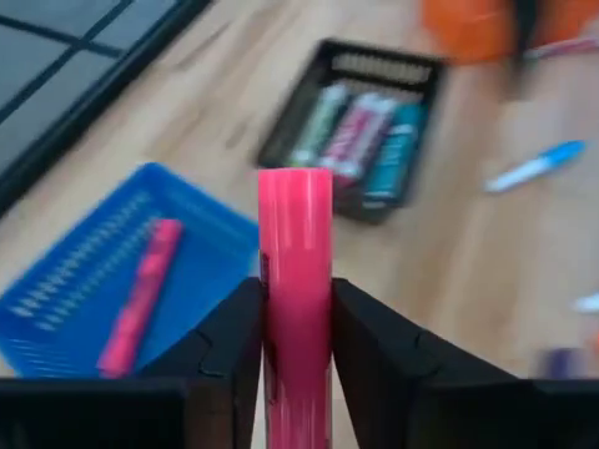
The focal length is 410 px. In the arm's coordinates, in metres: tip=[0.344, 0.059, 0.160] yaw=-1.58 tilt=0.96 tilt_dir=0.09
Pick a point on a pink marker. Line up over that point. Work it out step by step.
Pink marker: pixel (295, 237)
Going straight down, the gripper lands at: (298, 299)
Gap right in the image ≈ 0.001 m
Gap up in the image ≈ 0.003 m
Image right, in the arm's axes = (cos(yaw), sin(yaw)) = (cos(-1.58), sin(-1.58)) = (-0.009, -1.000)
Image up, in the arm's axes = (-sin(yaw), cos(yaw)) = (1.000, -0.009)
Move = gap right × image right + gap up × image up = 0.001 × (-0.009, -1.000) + 0.003 × (1.000, -0.009) = (0.003, -0.001) m
Target = tip + move = (0.344, 0.059) + (0.003, -0.001) = (0.347, 0.058) m
Distance to move = √(0.003² + (-0.001)²) = 0.003 m
Already lined up (within 0.02 m)? 0.003 < 0.02, so yes
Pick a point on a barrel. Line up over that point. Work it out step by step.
Barrel: pixel (295, 337)
Going straight down, the gripper lands at: (298, 299)
Gap right in the image ≈ -0.001 m
Gap up in the image ≈ -0.015 m
Image right, in the arm's axes = (cos(yaw), sin(yaw)) = (cos(-1.58), sin(-1.58)) = (-0.009, -1.000)
Image up, in the arm's axes = (-sin(yaw), cos(yaw)) = (1.000, -0.009)
Move = gap right × image right + gap up × image up = -0.001 × (-0.009, -1.000) + (-0.015) × (1.000, -0.009) = (-0.015, 0.001) m
Target = tip + move = (0.344, 0.059) + (-0.015, 0.001) = (0.329, 0.060) m
Distance to move = √((-0.015)² + 0.001²) = 0.015 m
Already lined up (within 0.02 m)? 0.015 < 0.02, so yes
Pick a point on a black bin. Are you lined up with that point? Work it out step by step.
Black bin: pixel (358, 119)
Going straight down, the gripper lands at: (298, 299)
Gap right in the image ≈ 0.052 m
Gap up in the image ≈ 0.226 m
Image right, in the arm's axes = (cos(yaw), sin(yaw)) = (cos(-1.58), sin(-1.58)) = (-0.009, -1.000)
Image up, in the arm's axes = (-sin(yaw), cos(yaw)) = (1.000, -0.009)
Move = gap right × image right + gap up × image up = 0.052 × (-0.009, -1.000) + 0.226 × (1.000, -0.009) = (0.226, -0.054) m
Target = tip + move = (0.344, 0.059) + (0.226, -0.054) = (0.570, 0.005) m
Distance to move = √(0.226² + (-0.054)²) = 0.232 m
Lined up (within 0.02 m)? 0.232 ≥ 0.02, so no
